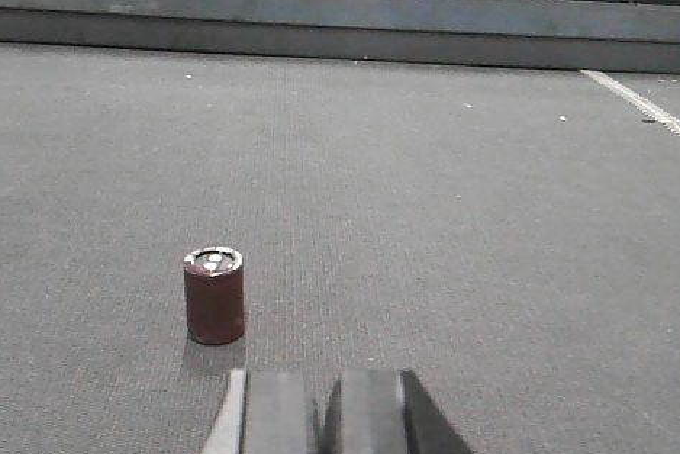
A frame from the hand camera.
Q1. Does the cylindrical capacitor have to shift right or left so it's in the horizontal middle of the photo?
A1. Right.

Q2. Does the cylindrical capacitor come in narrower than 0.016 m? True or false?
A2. False.

